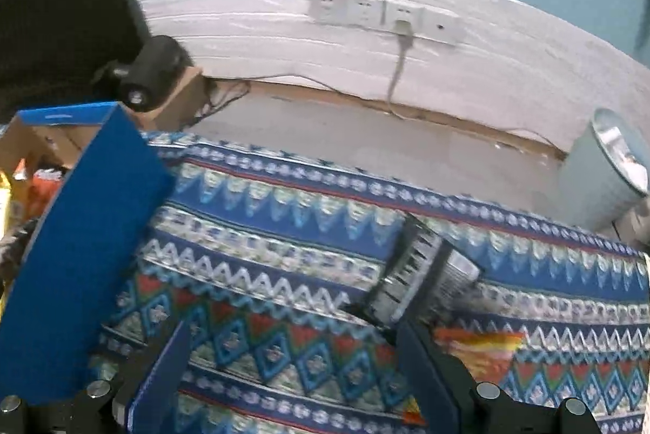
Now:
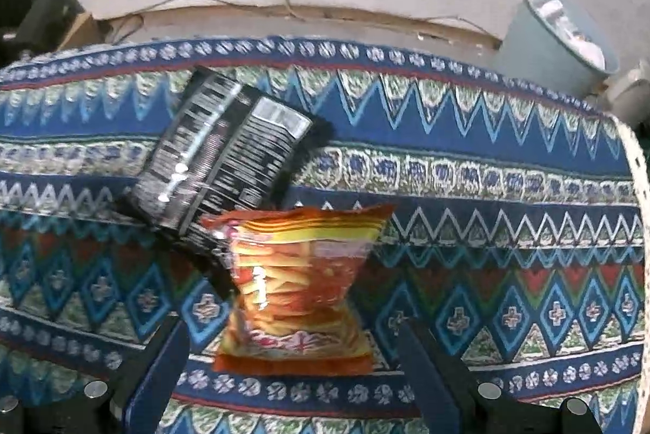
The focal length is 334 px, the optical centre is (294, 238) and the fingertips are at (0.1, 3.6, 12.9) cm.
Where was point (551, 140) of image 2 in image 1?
[601, 280]
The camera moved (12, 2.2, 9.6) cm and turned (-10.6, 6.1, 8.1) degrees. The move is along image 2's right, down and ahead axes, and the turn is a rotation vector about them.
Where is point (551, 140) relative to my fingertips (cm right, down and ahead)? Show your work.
Same point in image 1: (601, 280)
Lens distortion: too large to triangulate
Estimated depth ≈ 17.8 cm
Right of the camera ≈ 18.3 cm
Down from the camera ≈ -7.0 cm
Offset = (right, down, depth) − fingertips = (18.3, -7.0, 17.8) − (0.1, 3.6, 12.9) = (18.2, -10.6, 4.9) cm
Would closing now pinch that exact spot? no
